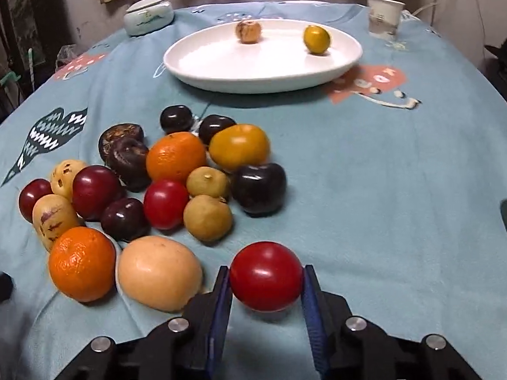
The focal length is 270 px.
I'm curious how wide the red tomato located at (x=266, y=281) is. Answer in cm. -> 3.0
